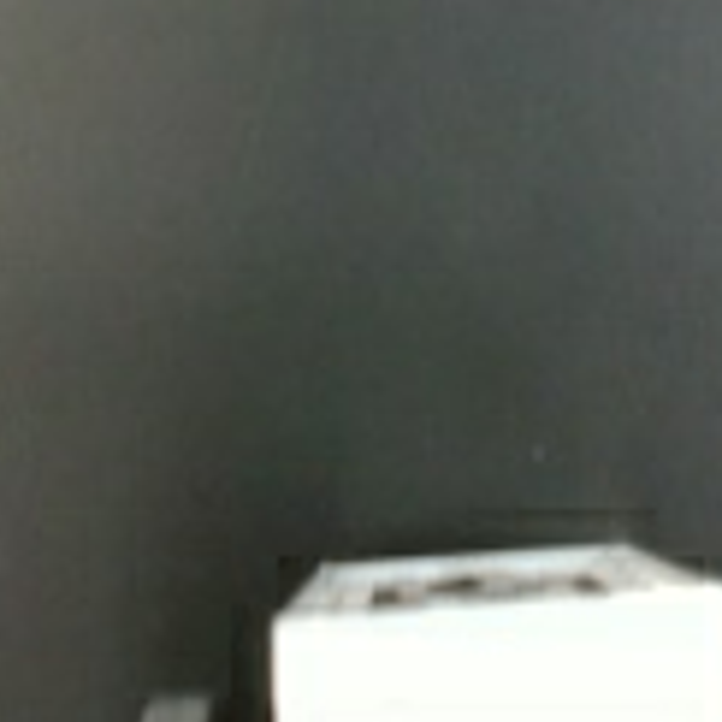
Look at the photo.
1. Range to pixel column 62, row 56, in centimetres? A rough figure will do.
9 centimetres.
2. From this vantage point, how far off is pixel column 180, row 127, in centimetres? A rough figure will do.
9 centimetres.
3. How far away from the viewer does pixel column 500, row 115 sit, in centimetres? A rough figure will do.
9 centimetres.
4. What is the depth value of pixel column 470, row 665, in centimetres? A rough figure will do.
6 centimetres.
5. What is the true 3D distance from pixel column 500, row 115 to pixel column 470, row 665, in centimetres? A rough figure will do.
3 centimetres.
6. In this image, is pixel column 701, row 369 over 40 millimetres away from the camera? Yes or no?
Yes.
